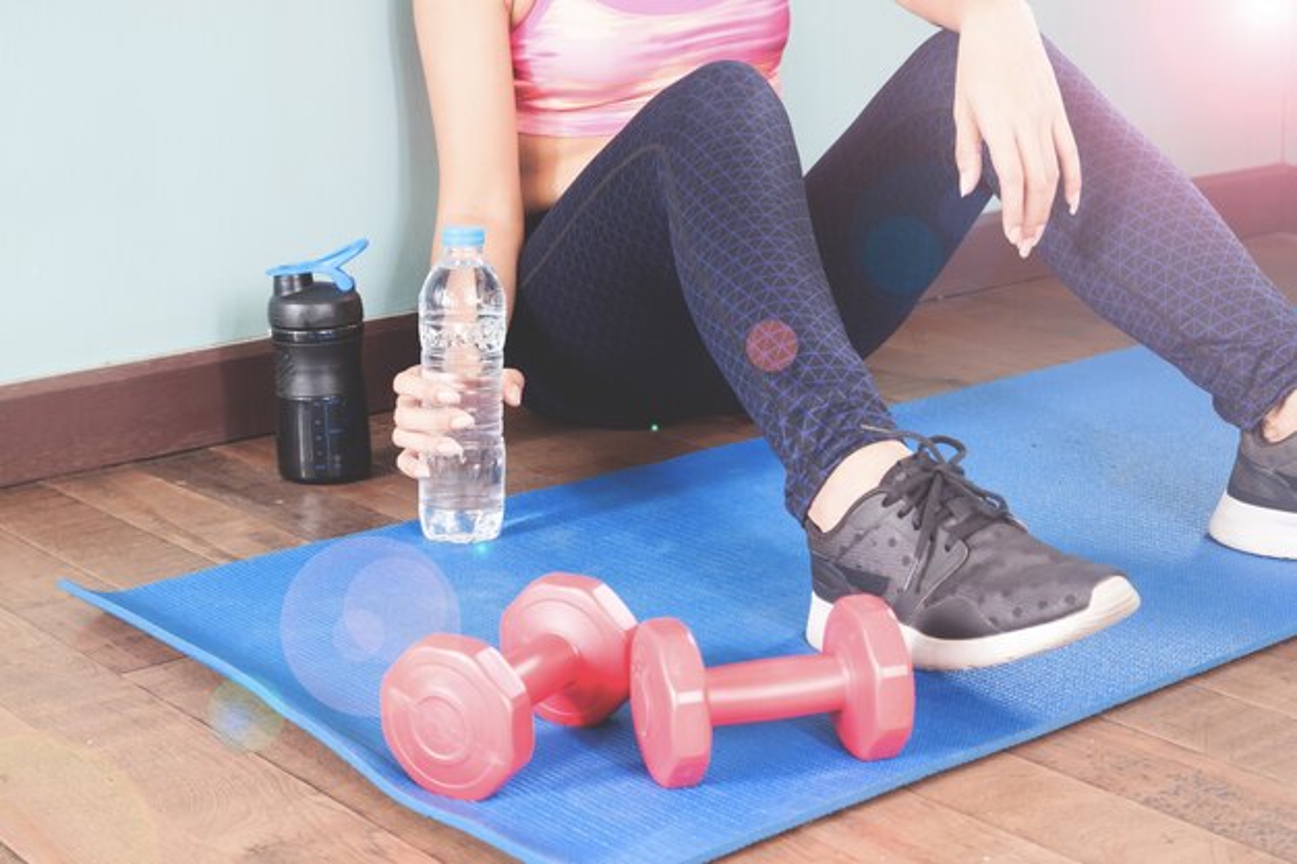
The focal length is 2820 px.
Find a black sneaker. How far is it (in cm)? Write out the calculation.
Pixel: (958, 570)
Endpoints: (809, 521), (1132, 612)
Span in pixels = sqrt((1132 - 809)**2 + (612 - 521)**2) = 336 px
Physical span ~ 21.7 cm
Distance = focal length * physical span / span in pixels = 2820 * 21.7 / 336 = 182.1 cm
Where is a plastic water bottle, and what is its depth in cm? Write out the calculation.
Pixel: (477, 384)
Endpoints: (465, 226), (465, 541)
Span in pixels = 541 - 226 = 315 px
Physical span ~ 24.7 cm
Distance = focal length * physical span / span in pixels = 2820 * 24.7 / 315 = 221.1 cm
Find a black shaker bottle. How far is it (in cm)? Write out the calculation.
Pixel: (320, 369)
Endpoints: (315, 260), (324, 481)
Span in pixels = sqrt((324 - 315)**2 + (481 - 260)**2) = 221 px
Physical span ~ 18.3 cm
Distance = focal length * physical span / span in pixels = 2820 * 18.3 / 221 = 233.5 cm
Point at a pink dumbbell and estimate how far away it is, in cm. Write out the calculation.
Pixel: (771, 688)
Endpoints: (630, 707), (912, 672)
Span in pixels = sqrt((912 - 630)**2 + (707 - 672)**2) = 284 px
Physical span ~ 17.2 cm
Distance = focal length * physical span / span in pixels = 2820 * 17.2 / 284 = 170.8 cm
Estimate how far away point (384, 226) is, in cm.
255.5
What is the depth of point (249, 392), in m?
2.508
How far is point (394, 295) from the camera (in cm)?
258.7
